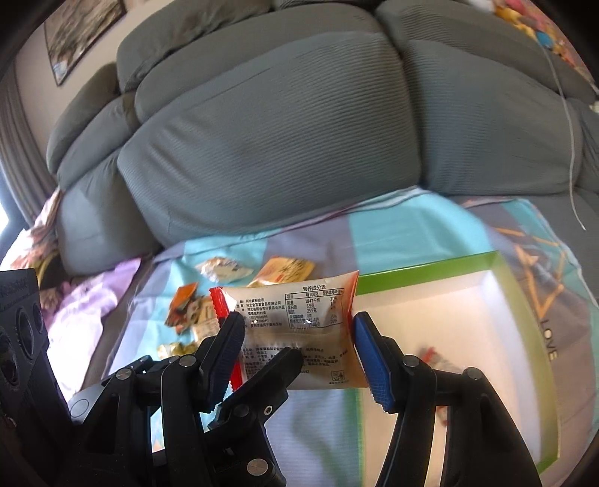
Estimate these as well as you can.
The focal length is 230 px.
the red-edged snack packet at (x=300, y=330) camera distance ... 11.1 centimetres
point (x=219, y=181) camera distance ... 40.9 centimetres
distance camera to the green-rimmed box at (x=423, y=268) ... 22.4 centimetres
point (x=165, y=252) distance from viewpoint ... 54.4 centimetres
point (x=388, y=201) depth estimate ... 42.1 centimetres
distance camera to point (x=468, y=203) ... 37.3 centimetres
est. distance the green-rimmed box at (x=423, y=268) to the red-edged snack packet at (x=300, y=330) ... 17.8 centimetres
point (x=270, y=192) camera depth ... 41.2 centimetres
